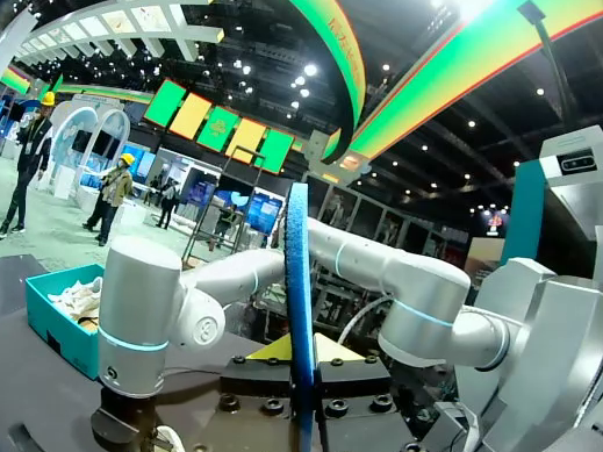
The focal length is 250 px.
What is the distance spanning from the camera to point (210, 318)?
336 millimetres

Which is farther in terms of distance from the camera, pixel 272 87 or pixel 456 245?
pixel 456 245

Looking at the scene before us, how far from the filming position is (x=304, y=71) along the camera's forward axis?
4983 millimetres

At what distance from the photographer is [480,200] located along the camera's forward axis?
626.8 cm

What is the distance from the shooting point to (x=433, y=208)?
6878 mm

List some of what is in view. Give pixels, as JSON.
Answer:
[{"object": "insole", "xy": [299, 317]}]

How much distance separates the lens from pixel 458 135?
4.980m

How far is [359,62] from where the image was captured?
4.220 metres

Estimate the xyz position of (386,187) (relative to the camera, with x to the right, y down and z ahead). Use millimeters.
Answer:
(2607, -1221, 7269)

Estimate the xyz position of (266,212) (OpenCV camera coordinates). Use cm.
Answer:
(-98.2, -39.8, 689.2)

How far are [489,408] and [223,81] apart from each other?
8.100m

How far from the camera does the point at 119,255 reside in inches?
8.17

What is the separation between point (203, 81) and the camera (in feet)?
20.602

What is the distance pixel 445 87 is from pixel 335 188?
3322mm

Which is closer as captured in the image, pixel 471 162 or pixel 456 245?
pixel 471 162

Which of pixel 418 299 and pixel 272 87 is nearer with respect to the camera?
pixel 418 299

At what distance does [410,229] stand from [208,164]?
19.580ft

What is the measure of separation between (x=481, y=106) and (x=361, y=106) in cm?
276.5
